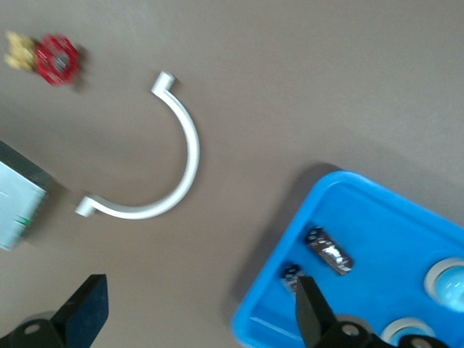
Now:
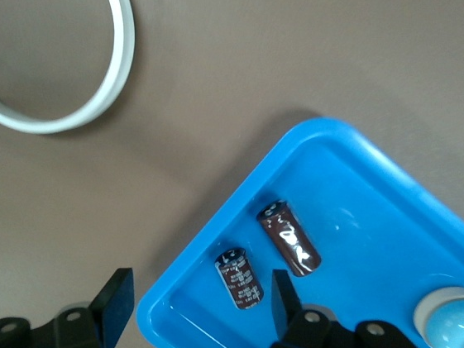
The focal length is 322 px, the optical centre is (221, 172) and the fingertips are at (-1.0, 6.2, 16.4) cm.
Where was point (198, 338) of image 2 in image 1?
[276, 335]
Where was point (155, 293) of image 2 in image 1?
[242, 311]
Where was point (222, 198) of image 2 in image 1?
[276, 234]
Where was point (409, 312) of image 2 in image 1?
[422, 282]
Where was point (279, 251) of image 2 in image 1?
[324, 261]
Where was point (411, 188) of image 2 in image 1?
[403, 202]
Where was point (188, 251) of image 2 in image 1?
[263, 276]
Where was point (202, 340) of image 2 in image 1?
[279, 336]
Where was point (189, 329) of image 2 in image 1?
[268, 330]
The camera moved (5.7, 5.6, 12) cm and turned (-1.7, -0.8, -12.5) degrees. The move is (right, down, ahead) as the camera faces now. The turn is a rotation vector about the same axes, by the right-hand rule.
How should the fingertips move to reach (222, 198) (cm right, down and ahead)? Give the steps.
Match in image 1: (276, 234)
Lens distortion: small
Without the rotation = (276, 234) rotated by (1.7, 0.8, 12.5) degrees = (267, 235)
Disparity in x = 267 - 222 = 45 px
Pixels from centre = 267 - 221 = 46 px
Depth = (focal length * move right - pixels from centre * move ahead) / disparity = (322 * 5.7 - 46 * 12) / 45 = (1835.4 - 552) / 45 = 1283.4 / 45 = 28.5 cm
Right of the camera = (x - centre x) * depth / focal length = (222 - 221) * 28.5 / 322 = 0.1 cm
Down from the camera = (y - centre y) * depth / focal length = (198 - 172) * 28.5 / 322 = 2.3 cm
From the fingertips = (right, down, depth) - fingertips = (0.1, 2.3, 28.5) - (-1.0, 6.2, 16.4) = (1.1, -3.9, 12.1) cm
Would closing now pinch that exact spot? no
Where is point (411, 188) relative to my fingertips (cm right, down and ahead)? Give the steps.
Match in image 1: (403, 202)
Lens distortion: small
Without the rotation = (403, 202) rotated by (1.7, 0.8, 12.5) degrees = (398, 232)
Disparity in y = 232 - 188 = 44 px
Pixels from centre = 232 - 172 = 60 px
Depth = (focal length * move down - pixels from centre * move ahead) / disparity = (322 * 5.6 - 60 * 12) / 44 = (1803.2 - 720) / 44 = 1083.2 / 44 = 24.6 cm
Right of the camera = (x - centre x) * depth / focal length = (411 - 221) * 24.6 / 322 = 14.5 cm
Down from the camera = (y - centre y) * depth / focal length = (188 - 172) * 24.6 / 322 = 1.2 cm
From the fingertips = (right, down, depth) - fingertips = (14.5, 1.2, 24.6) - (-1.0, 6.2, 16.4) = (15.5, -5.0, 8.2) cm
Would closing now pinch that exact spot? no
